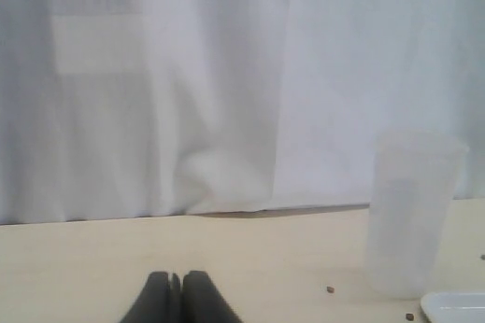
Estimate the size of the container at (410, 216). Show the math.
Actual size ~ 18.4 cm
Edges: (400, 298), (424, 129)
Size in the image = sqrt((424 - 400)**2 + (298 - 129)**2) = 171 px
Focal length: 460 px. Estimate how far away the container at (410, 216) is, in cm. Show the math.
Distance from the camera = focal length * actual size / size in the image = 460 * 18.4 / 171 = 49.5 cm
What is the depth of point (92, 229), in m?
0.701
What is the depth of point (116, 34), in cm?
61.3
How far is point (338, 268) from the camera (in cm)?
57.5
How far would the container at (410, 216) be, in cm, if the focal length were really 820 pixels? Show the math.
Distance from the camera = focal length * actual size / size in the image = 820 * 18.4 / 171 = 88.2 cm
